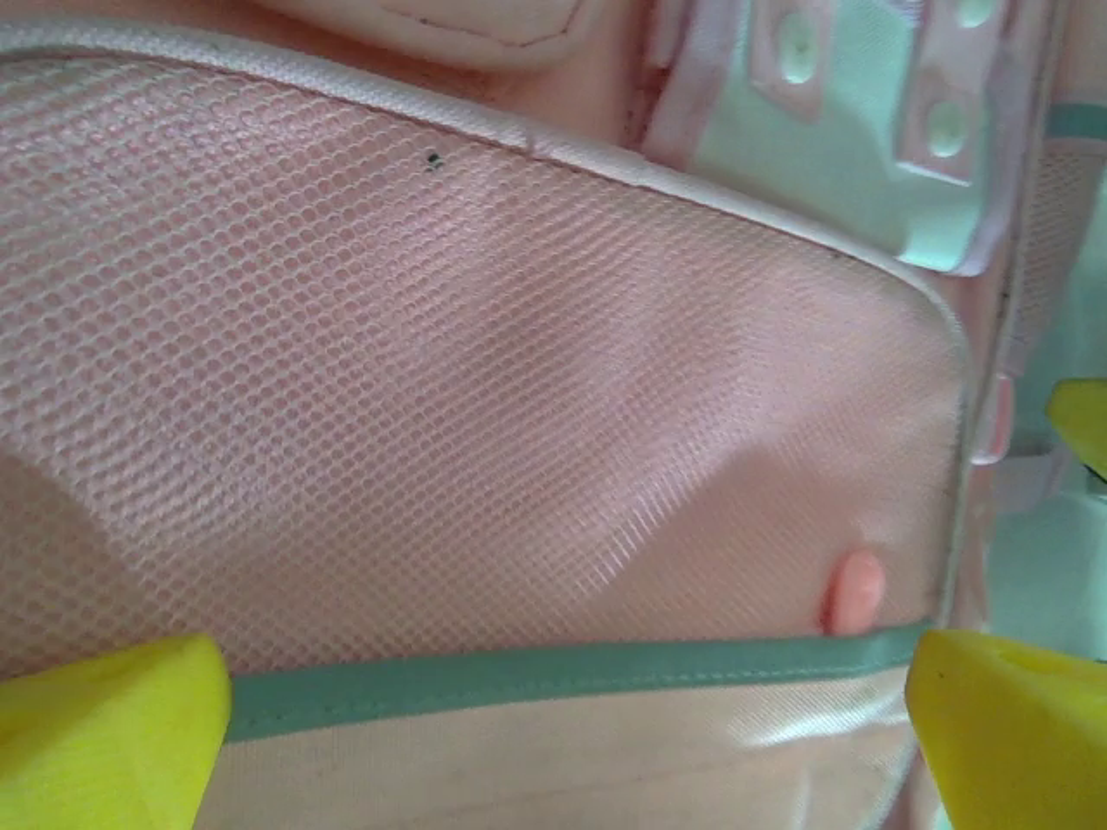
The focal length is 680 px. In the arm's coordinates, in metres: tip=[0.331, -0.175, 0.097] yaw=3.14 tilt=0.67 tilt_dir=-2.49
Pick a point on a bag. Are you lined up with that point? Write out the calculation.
Bag: at (543, 450)
Spot straight below the gripper: (485, 612)
Error right in the picture ≈ 0.011 m
Error up in the picture ≈ 0.027 m
Picture right, in the arm's axes = (cos(yaw), sin(yaw)) = (cos(3.14), sin(3.14)) = (-1.000, 0.002)
Picture up, in the arm's axes = (-sin(yaw), cos(yaw)) = (-0.002, -1.000)
Move = error right · picture right + error up · picture up = 0.011 · (-1.000, 0.002) + 0.027 · (-0.002, -1.000) = (-0.011, -0.027) m
Target = tip + move = (0.331, -0.175) + (-0.011, -0.027) = (0.320, -0.202) m
Length of the move = √((-0.011)² + (-0.027)²) = 0.029 m
Lined up (within 0.02 m)? 0.029 ≥ 0.02, so no
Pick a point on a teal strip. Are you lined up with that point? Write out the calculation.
Teal strip: at (308, 699)
Spot straight below the gripper: (485, 612)
Error right in the picture ≈ -0.029 m
Error up in the picture ≈ -0.008 m
Picture right, in the arm's axes = (cos(yaw), sin(yaw)) = (cos(3.14), sin(3.14)) = (-1.000, 0.002)
Picture up, in the arm's axes = (-sin(yaw), cos(yaw)) = (-0.002, -1.000)
Move = error right · picture right + error up · picture up = -0.029 · (-1.000, 0.002) + (-0.008) · (-0.002, -1.000) = (0.029, 0.008) m
Target = tip + move = (0.331, -0.175) + (0.029, 0.008) = (0.360, -0.167) m
Length of the move = √(0.029² + 0.008²) = 0.030 m
Lined up (within 0.02 m)? 0.030 ≥ 0.02, so no
